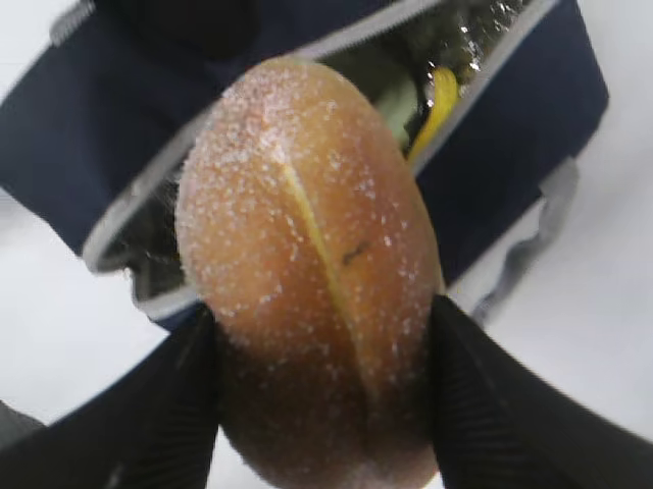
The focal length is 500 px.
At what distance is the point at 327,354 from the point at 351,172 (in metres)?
0.036

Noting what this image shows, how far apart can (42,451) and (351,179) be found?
0.065 metres

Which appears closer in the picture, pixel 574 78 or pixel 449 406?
pixel 449 406

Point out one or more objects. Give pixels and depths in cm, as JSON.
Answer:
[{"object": "bread", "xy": [311, 266], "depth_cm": 9.4}]

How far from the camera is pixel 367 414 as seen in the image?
100 millimetres

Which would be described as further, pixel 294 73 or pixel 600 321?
pixel 600 321

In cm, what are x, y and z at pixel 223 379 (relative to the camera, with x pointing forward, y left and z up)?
(10.5, 2.2, -3.2)

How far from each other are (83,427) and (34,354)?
0.426 metres

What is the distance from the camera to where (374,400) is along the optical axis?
9.9 cm

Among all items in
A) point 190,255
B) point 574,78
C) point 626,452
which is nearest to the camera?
point 626,452

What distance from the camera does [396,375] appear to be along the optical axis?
10.0 centimetres

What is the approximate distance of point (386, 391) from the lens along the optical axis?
3.92 inches

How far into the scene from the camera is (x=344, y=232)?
3.75 inches

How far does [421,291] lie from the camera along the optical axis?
0.105 meters

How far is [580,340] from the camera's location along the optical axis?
329 mm

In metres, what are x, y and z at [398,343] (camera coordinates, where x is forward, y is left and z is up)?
(0.100, -0.014, -0.024)

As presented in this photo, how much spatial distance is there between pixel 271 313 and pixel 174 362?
0.064 ft

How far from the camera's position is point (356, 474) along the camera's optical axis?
0.343ft
